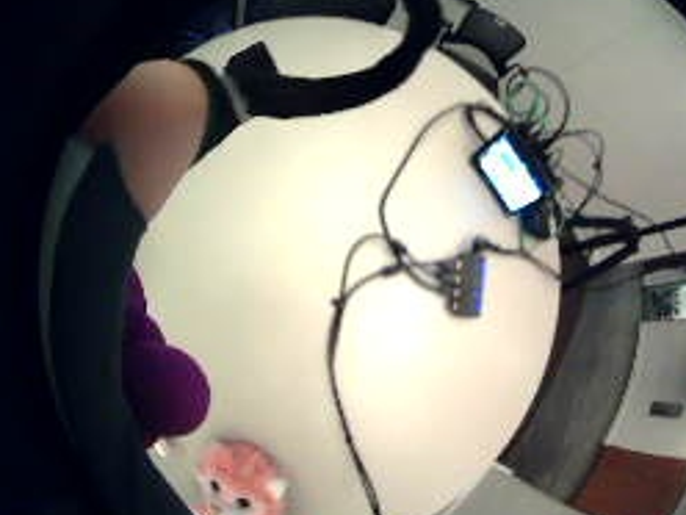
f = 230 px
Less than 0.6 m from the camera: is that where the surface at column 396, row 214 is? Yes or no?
Yes.
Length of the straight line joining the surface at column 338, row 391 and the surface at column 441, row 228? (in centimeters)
23.5
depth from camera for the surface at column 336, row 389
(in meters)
0.213
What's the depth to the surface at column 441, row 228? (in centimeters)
27.3
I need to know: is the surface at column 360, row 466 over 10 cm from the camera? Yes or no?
Yes.
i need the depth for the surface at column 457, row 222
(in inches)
10.9
